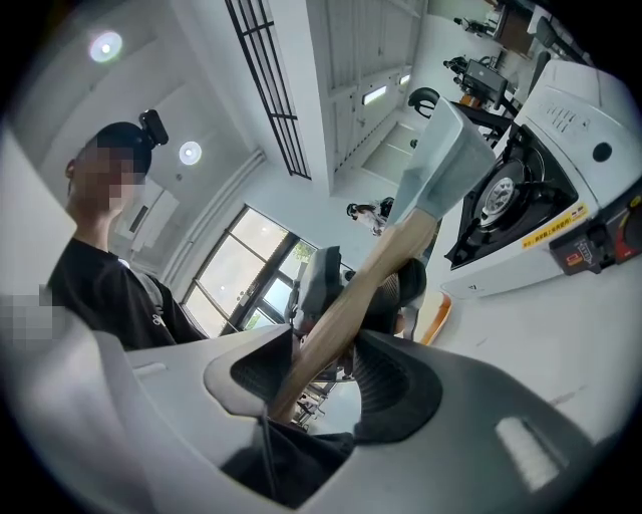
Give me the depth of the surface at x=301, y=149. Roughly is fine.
Somewhere near 267 centimetres.

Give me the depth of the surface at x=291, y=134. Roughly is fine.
Somewhere near 239 centimetres.

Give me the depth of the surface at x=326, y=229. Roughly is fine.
Somewhere near 323 centimetres.

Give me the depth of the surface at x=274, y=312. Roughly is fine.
Somewhere near 307 centimetres.

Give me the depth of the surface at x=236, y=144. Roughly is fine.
Somewhere near 309 centimetres.

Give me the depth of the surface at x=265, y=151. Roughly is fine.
Somewhere near 339 centimetres.

